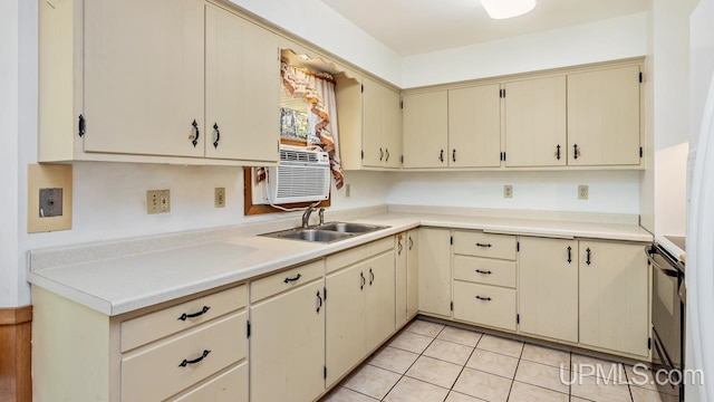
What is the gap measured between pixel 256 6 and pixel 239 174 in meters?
0.94

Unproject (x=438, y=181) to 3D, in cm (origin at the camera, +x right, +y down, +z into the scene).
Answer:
(83, -20, 371)

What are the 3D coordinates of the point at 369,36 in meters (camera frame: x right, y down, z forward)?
(0.11, -1.35, 3.01)

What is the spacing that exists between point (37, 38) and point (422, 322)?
304cm

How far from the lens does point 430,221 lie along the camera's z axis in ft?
10.1

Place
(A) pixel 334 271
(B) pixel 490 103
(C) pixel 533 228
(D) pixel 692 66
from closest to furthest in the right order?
(D) pixel 692 66 < (A) pixel 334 271 < (C) pixel 533 228 < (B) pixel 490 103

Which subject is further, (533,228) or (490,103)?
(490,103)

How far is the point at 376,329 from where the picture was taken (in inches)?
98.1

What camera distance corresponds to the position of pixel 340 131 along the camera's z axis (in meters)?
3.09

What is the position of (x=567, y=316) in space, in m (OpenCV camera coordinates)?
(1.50, 0.82, 2.61)

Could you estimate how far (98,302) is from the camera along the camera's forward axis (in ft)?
3.58

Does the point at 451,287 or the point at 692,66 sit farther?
the point at 451,287

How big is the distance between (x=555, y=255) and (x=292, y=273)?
6.38ft

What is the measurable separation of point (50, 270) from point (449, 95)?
305cm

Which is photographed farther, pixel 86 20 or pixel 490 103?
pixel 490 103

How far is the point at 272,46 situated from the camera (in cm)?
204

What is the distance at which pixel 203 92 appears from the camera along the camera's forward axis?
5.49ft

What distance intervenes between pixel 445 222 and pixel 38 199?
8.36 ft

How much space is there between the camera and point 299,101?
2.71m

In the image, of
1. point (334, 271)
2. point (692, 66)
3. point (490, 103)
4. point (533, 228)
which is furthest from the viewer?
point (490, 103)

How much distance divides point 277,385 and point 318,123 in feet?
6.20

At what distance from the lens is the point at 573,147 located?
2854 millimetres

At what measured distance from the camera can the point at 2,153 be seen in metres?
1.35
